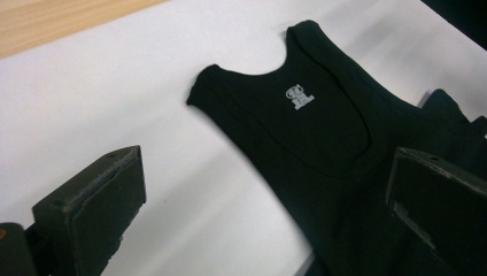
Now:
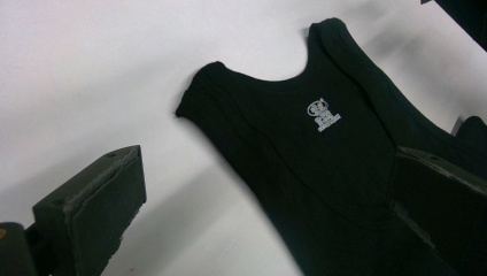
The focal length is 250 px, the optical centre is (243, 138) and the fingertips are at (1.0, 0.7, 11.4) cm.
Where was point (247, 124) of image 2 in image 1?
[239, 107]
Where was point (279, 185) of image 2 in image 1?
[265, 150]
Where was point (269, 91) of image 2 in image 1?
[254, 82]
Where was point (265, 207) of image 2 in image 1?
[260, 169]
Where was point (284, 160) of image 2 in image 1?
[268, 132]
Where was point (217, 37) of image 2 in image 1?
[213, 45]
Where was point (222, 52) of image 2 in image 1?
[217, 56]
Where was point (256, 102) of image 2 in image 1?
[245, 91]
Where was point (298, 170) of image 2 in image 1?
[279, 138]
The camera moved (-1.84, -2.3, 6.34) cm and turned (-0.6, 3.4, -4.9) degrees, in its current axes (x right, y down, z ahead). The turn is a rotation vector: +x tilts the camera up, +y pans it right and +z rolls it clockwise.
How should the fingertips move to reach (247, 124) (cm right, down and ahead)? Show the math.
Match in image 1: (239, 107)
Lens distortion: small
Corrected for the turn = (239, 107) rotated by (0.6, -3.4, 4.9) degrees = (227, 103)
Shift in y = 103 − 124 = -21 px
Pixels from centre = 103 − 138 = -35 px
Depth = (focal length × move down − pixels from centre × move ahead) / shift = (250 × (-2.3) − (-35) × 6.34) / (-21) = (-575 − (-221.9)) / (-21) = -353.1 / (-21) = 16.8 cm
Right of the camera = (x − centre x) × depth / focal length = (247 − 243) × 16.8 / 250 = 0.3 cm
Down from the camera = (y − centre y) × depth / focal length = (124 − 138) × 16.8 / 250 = -0.9 cm
From the fingertips = (right, down, depth) − fingertips = (0.3, -0.9, 16.8) − (1.0, 0.7, 11.4) = (-0.7, -1.6, 5.4) cm
Between the fingers? no
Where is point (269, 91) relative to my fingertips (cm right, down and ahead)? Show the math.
Match in image 1: (254, 82)
Lens distortion: small
Corrected for the turn = (254, 82) rotated by (0.6, -3.4, 4.9) degrees = (244, 80)
Shift in x = 244 − 269 = -25 px
Pixels from centre = 244 − 243 = 1 px
Depth = (focal length × move right − pixels from centre × move ahead) / shift = (250 × (-1.84) − 1 × 6.34) / (-25) = (-460 − 6.34) / (-25) = -466.34 / (-25) = 18.7 cm
Right of the camera = (x − centre x) × depth / focal length = (269 − 243) × 18.7 / 250 = 1.9 cm
Down from the camera = (y − centre y) × depth / focal length = (91 − 138) × 18.7 / 250 = -3.5 cm
From the fingertips = (right, down, depth) − fingertips = (1.9, -3.5, 18.7) − (1.0, 0.7, 11.4) = (0.9, -4.2, 7.3) cm
Between the fingers? no
